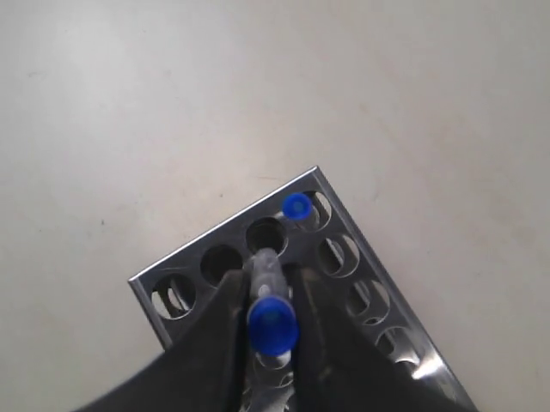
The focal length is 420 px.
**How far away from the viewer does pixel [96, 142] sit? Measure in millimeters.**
That's 306 mm.

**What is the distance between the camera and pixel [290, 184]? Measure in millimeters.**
Around 218 mm.

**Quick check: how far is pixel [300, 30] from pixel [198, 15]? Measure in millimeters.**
Close to 79 mm.

